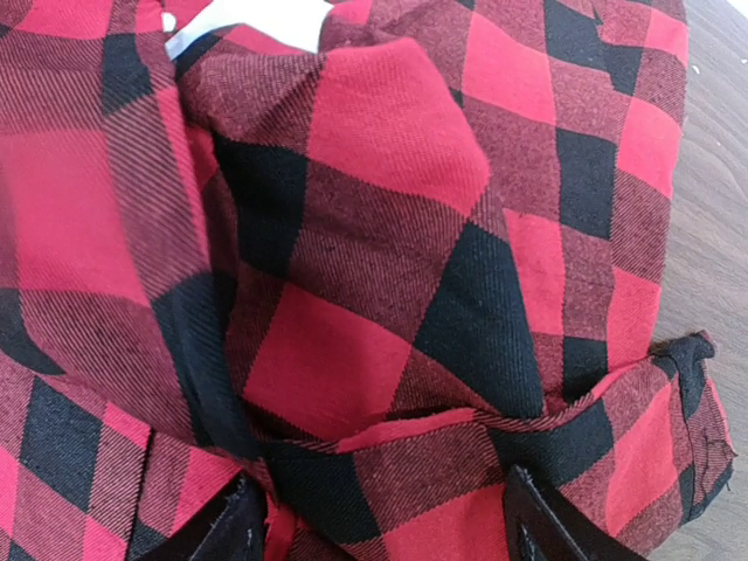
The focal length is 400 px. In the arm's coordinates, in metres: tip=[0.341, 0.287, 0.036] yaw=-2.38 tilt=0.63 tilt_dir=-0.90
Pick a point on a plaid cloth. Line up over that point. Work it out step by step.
Plaid cloth: at (357, 269)
Spot straight below the gripper: (386, 490)
Gap right in the image ≈ -0.006 m
Gap up in the image ≈ 0.057 m
Image right, in the arm's axes = (cos(yaw), sin(yaw)) = (cos(-2.38), sin(-2.38)) = (-0.724, -0.690)
Image up, in the arm's axes = (-sin(yaw), cos(yaw)) = (0.690, -0.724)
Move = gap right × image right + gap up × image up = -0.006 × (-0.724, -0.690) + 0.057 × (0.690, -0.724) = (0.044, -0.037) m
Goal = tip + move = (0.341, 0.287) + (0.044, -0.037) = (0.385, 0.250) m
Distance to move = √(0.044² + (-0.037)²) = 0.057 m
Lined up already (within 0.02 m)? 0.057 ≥ 0.02, so no
